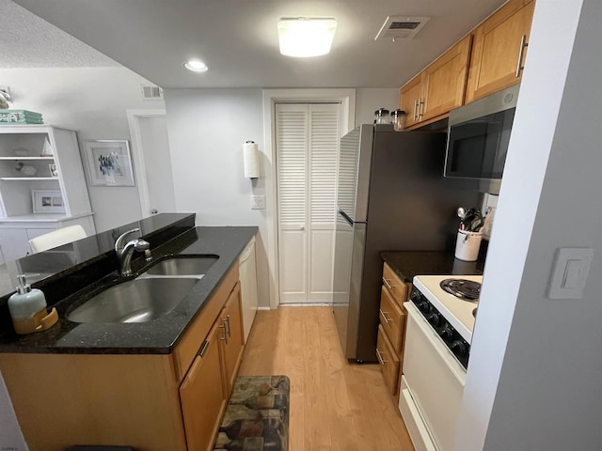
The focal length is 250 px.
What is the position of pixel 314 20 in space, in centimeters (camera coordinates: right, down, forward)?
(7, -102, 125)

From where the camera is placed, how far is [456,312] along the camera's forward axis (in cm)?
102

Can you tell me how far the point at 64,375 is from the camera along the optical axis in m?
0.89

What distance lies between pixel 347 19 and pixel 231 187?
167 centimetres

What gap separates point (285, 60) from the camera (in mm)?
1729

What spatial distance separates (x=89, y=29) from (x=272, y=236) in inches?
74.3

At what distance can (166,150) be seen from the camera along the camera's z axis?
10.0ft

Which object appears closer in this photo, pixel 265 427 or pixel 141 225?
pixel 265 427

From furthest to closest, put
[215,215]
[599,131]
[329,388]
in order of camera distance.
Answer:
1. [215,215]
2. [329,388]
3. [599,131]

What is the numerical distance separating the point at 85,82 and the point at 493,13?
3.93 meters

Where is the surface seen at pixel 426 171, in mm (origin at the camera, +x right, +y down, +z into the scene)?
(823, -354, 1660)

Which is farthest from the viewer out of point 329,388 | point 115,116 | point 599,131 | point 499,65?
point 115,116

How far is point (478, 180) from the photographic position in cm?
146

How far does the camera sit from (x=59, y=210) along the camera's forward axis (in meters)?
3.24

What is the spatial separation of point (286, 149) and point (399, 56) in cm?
121

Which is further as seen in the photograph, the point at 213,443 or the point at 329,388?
the point at 329,388

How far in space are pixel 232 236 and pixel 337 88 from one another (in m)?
1.63

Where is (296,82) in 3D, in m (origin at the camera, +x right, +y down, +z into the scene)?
(-0.04, -1.23, 2.16)

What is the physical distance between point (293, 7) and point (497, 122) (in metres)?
1.03

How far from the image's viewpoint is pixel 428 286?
4.09ft

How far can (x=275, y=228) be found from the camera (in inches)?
102

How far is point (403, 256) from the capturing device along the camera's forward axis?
171 cm

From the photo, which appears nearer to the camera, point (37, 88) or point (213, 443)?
point (213, 443)
